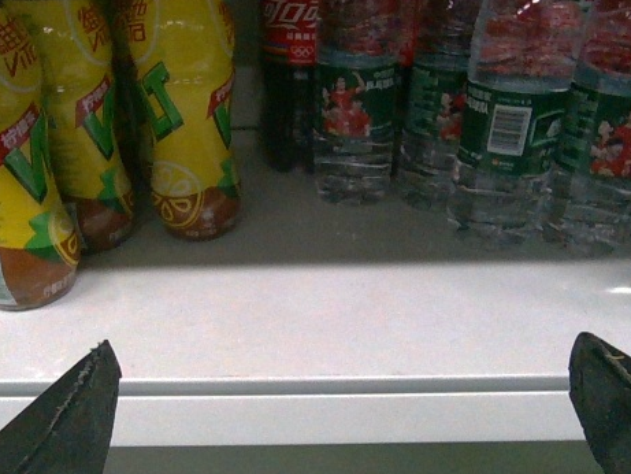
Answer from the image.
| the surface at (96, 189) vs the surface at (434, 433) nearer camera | The surface at (434, 433). |
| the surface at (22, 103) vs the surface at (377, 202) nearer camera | The surface at (22, 103). |
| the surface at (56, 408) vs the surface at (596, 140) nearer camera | The surface at (56, 408). |
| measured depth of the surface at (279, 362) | 0.298 m. |
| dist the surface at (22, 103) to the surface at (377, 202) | 0.279 m. |
